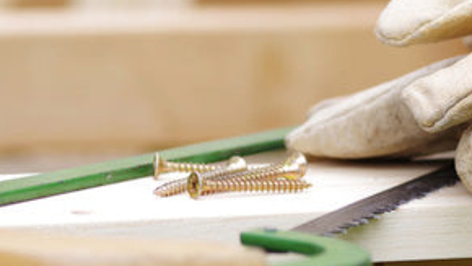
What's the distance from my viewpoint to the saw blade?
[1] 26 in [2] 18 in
1

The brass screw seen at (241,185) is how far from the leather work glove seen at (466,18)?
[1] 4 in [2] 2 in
1

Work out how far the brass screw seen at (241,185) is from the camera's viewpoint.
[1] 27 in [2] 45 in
1

